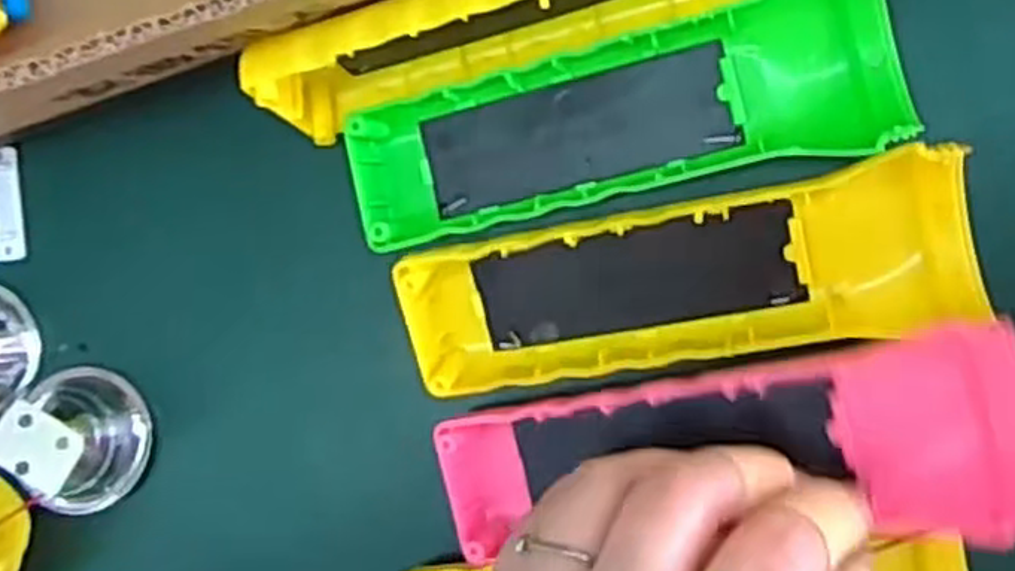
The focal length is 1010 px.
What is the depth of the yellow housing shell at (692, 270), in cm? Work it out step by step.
Edges: (411, 347), (970, 223)
Actual size ~ 15.6 cm
Size in the image = sqrt((970 - 411)**2 + (347 - 223)**2) = 573 px
Distance from the camera = focal length * actual size / size in the image = 1010 * 15.6 / 573 = 27.5 cm
